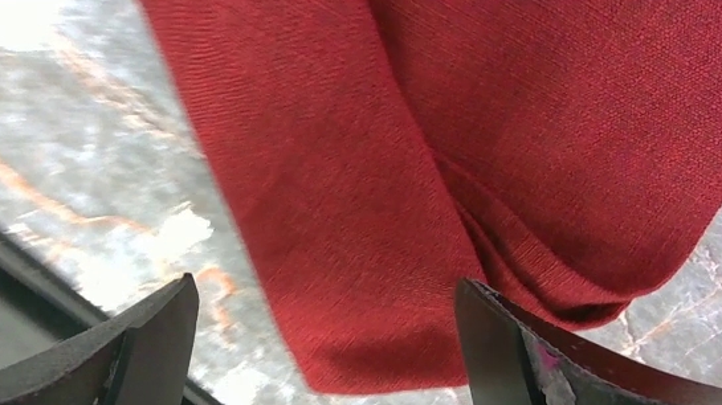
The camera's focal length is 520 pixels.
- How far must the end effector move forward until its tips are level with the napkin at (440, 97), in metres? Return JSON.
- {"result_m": 0.044}
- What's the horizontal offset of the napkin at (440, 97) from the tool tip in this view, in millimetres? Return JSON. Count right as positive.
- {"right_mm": 34}
